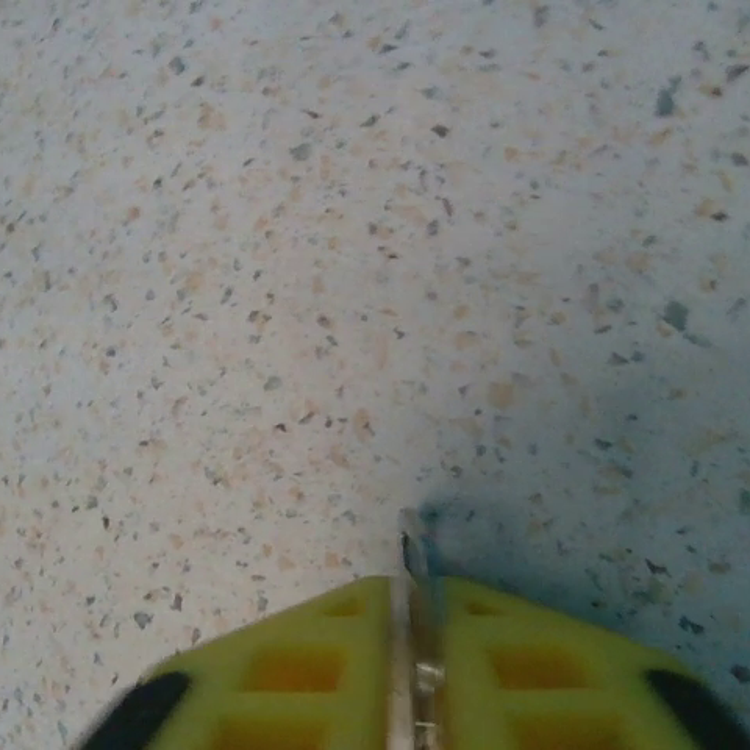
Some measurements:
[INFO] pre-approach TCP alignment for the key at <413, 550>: Left by 0.0 centimeters, up by 0.7 centimeters.
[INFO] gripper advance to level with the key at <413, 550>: 0.6 centimeters.
